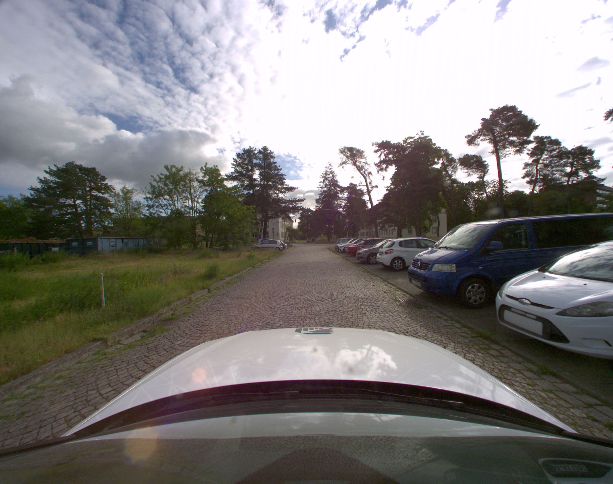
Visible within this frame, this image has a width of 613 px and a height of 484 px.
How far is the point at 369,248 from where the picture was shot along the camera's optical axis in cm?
1344

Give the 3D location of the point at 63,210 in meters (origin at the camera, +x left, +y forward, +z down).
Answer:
(48.34, 44.82, -5.82)

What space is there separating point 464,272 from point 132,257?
76.2 ft

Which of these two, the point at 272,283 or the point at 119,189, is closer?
the point at 272,283

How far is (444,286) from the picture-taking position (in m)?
5.06

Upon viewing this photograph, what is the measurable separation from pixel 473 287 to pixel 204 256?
1842 centimetres

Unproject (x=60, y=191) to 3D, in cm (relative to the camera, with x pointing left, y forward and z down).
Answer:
(5094, 4667, -987)

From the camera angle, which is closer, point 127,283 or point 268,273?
point 127,283

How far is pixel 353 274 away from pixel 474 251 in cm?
506

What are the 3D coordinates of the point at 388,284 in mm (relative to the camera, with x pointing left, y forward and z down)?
(-2693, 7915, 1481)

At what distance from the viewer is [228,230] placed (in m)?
27.5

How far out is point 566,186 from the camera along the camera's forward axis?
1817 inches

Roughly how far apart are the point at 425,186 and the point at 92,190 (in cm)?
6615

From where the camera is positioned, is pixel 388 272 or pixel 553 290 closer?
pixel 553 290

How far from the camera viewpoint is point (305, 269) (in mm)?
11196

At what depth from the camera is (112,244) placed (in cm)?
2092

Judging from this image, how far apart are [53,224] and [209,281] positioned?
5569cm

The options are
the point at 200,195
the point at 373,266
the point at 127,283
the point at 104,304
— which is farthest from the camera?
the point at 200,195

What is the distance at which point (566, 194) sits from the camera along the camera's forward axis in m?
46.7

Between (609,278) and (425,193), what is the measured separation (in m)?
25.5

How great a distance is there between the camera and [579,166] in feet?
136

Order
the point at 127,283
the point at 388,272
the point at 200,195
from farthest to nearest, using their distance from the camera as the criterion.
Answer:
the point at 200,195 > the point at 388,272 > the point at 127,283

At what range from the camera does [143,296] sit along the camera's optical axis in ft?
15.9
